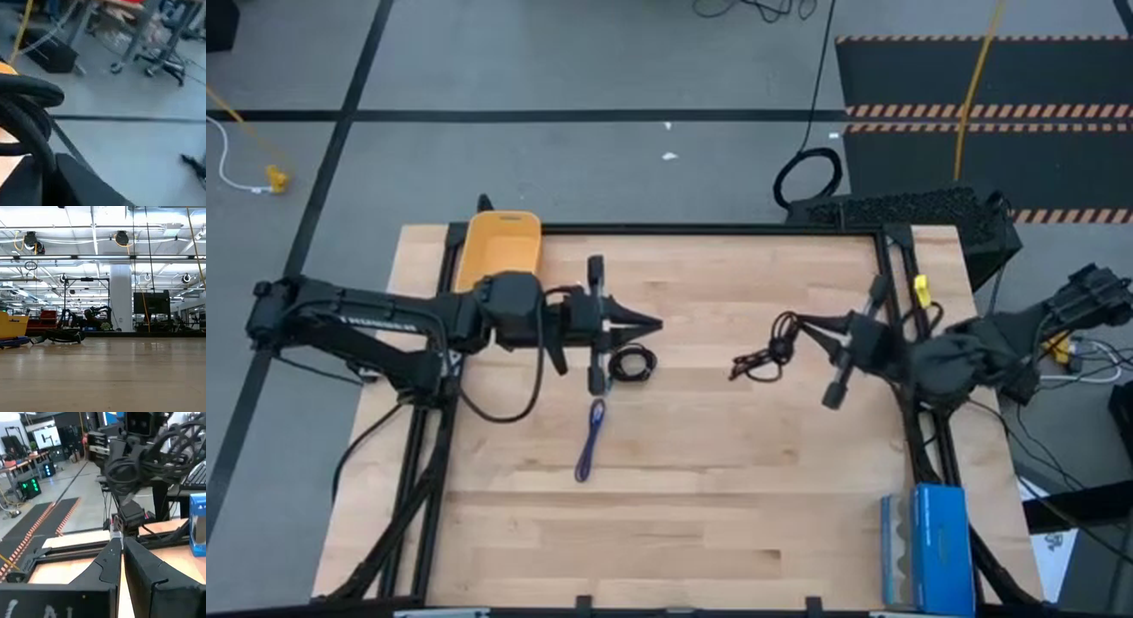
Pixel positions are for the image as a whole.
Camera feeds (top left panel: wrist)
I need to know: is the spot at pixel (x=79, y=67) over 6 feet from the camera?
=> Yes
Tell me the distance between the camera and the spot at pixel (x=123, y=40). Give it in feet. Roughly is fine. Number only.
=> 15
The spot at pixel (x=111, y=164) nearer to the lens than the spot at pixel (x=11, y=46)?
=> Yes
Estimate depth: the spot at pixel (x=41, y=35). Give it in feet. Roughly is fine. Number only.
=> 11
